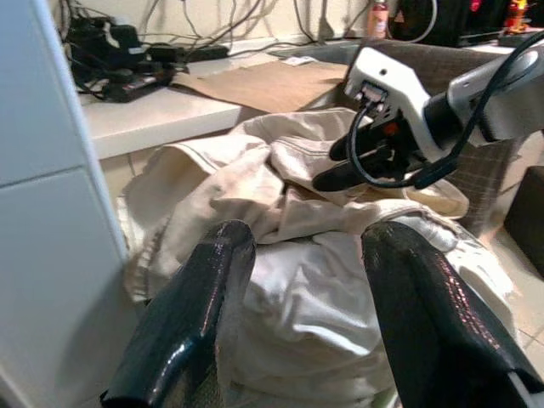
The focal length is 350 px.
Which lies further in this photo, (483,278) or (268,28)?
(268,28)

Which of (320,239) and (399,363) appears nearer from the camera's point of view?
(399,363)

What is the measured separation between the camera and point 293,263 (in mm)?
302

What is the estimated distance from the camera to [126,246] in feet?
1.143

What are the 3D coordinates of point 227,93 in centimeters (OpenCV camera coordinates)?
(-9.0, -21.9, 66.9)

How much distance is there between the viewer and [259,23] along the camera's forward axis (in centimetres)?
107.7

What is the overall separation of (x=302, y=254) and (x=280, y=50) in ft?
3.089

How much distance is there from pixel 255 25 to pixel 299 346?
1.047m

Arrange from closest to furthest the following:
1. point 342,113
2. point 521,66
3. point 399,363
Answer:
1. point 399,363
2. point 521,66
3. point 342,113

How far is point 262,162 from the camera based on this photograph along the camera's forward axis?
0.430 m

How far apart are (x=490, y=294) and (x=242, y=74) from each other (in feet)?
2.276

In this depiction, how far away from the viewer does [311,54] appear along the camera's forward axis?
1.102 metres

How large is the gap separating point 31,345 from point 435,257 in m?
0.360

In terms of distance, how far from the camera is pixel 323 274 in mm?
288

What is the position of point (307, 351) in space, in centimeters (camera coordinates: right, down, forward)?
(2.8, 11.8, 27.6)

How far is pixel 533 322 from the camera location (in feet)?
2.998

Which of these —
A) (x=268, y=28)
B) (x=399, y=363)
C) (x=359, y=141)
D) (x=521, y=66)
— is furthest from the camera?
(x=268, y=28)

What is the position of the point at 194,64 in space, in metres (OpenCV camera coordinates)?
(-0.216, -0.387, 0.931)

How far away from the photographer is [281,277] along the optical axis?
29.1 centimetres

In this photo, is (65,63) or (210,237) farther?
(65,63)

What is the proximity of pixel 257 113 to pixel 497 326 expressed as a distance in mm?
563

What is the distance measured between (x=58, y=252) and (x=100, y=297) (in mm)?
69

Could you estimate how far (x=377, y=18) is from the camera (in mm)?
1179
